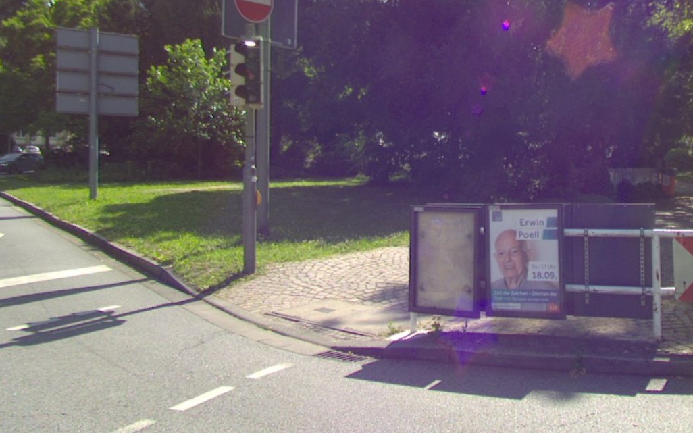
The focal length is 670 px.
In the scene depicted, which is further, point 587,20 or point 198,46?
point 198,46

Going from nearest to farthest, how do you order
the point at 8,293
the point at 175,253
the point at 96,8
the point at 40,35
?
the point at 8,293
the point at 175,253
the point at 96,8
the point at 40,35

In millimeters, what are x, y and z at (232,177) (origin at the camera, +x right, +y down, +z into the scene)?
(-5526, -1943, 34750)

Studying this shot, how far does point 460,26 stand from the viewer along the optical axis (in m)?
14.9

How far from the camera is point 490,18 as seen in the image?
1659cm

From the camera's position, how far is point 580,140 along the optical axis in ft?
63.9

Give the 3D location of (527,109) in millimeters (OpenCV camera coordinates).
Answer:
(4343, -2474, 15563)

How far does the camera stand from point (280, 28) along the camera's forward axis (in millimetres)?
11971

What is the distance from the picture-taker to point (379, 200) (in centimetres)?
1916

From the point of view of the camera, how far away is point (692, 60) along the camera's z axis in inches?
830

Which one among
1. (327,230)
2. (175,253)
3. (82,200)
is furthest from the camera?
(82,200)

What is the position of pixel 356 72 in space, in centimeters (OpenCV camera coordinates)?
(34, -414, 1990)

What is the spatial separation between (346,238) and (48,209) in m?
11.3

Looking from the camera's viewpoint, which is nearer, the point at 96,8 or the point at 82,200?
the point at 82,200

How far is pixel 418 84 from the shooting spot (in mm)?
18666

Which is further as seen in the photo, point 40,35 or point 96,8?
point 40,35

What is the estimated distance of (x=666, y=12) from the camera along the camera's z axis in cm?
2476

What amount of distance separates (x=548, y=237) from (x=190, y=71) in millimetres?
28093

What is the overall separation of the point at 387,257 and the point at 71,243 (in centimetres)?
722

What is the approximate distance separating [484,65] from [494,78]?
3.70 ft

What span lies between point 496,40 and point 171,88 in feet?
59.7

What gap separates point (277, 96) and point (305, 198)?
15591mm

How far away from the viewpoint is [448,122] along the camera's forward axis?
54.6 feet
